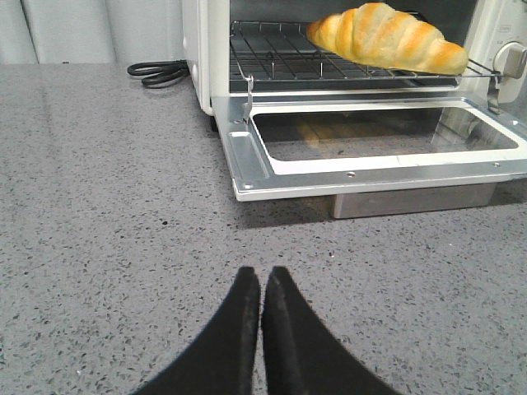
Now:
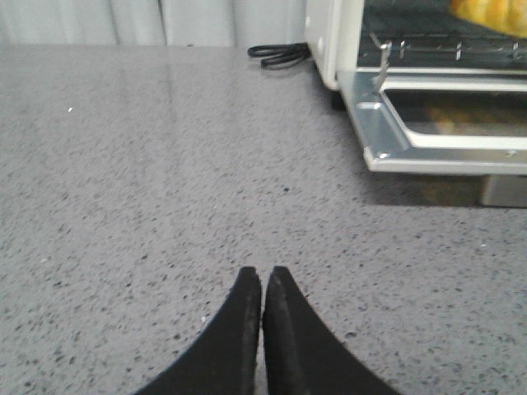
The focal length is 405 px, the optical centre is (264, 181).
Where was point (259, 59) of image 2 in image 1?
[140, 78]
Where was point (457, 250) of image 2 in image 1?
[311, 264]
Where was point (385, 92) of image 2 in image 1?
[254, 118]
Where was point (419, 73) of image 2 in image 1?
[284, 97]
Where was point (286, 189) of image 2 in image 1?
[164, 223]
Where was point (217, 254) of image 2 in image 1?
[93, 302]
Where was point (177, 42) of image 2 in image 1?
[50, 60]
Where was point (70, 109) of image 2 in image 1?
out of view
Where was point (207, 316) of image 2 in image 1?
[82, 369]
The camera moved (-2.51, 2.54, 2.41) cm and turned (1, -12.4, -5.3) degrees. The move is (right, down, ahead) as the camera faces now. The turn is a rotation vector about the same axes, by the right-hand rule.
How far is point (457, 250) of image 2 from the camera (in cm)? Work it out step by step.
Same point in image 1: (311, 264)
Lens distortion: small
Corrected for the turn = (311, 264) rotated by (-1, 12.4, 5.3) degrees = (395, 284)
Parallax in x = 395 − 457 = -62 px
Pixels from centre = 395 − 264 = 131 px
Depth = (focal length × move right − pixels from centre × move ahead) / parallax = (405 × (-2.51) − 131 × 2.41) / (-62) = (-1016.55 − 315.71) / (-62) = -1332.26 / (-62) = 21.5 cm
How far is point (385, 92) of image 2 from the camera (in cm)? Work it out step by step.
Same point in image 1: (254, 118)
Lens distortion: small
Corrected for the turn = (254, 118) rotated by (-1, 12.4, 5.3) degrees = (348, 128)
Parallax in x = 348 − 385 = -37 px
Pixels from centre = 348 − 264 = 84 px
Depth = (focal length × move right − pixels from centre × move ahead) / parallax = (405 × (-2.51) − 84 × 2.41) / (-37) = (-1016.55 − 202.44) / (-37) = -1218.99 / (-37) = 32.9 cm
